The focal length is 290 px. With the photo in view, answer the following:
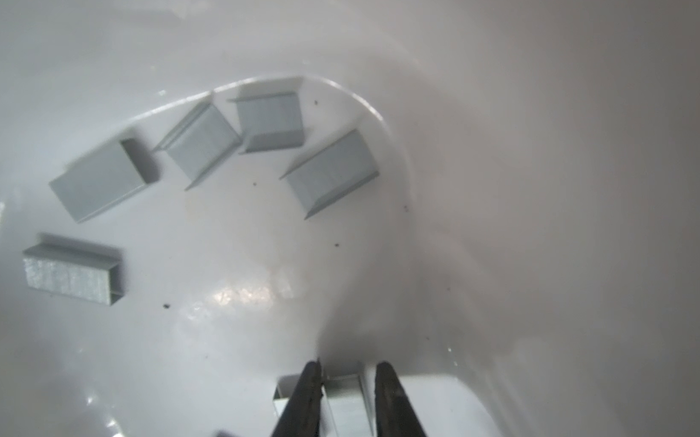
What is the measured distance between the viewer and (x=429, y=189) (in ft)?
0.26

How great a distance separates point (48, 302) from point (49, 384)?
0.101 ft

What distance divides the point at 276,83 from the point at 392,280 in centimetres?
5.9

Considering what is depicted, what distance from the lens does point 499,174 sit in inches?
3.05

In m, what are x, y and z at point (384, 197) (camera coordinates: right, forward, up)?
(0.009, 0.078, 0.005)

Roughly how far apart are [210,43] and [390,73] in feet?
0.15

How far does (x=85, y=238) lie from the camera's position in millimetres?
85

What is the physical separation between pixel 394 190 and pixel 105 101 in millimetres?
77

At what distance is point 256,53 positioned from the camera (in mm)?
67

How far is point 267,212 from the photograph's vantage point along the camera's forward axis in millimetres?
82

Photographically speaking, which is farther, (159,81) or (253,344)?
(253,344)

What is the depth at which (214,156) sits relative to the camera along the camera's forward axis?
0.08 m

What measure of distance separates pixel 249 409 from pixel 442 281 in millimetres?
82

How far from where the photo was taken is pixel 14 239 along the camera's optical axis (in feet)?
0.28

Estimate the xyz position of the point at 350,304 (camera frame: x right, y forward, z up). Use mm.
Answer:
(0, 90, -25)

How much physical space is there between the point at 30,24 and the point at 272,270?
0.08 meters

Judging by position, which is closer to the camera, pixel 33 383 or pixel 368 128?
pixel 368 128

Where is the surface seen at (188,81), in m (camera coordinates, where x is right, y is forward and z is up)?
(-0.039, 0.068, 0.031)

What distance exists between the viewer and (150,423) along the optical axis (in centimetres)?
10.9

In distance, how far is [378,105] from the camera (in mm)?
72

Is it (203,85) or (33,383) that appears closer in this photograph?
(203,85)
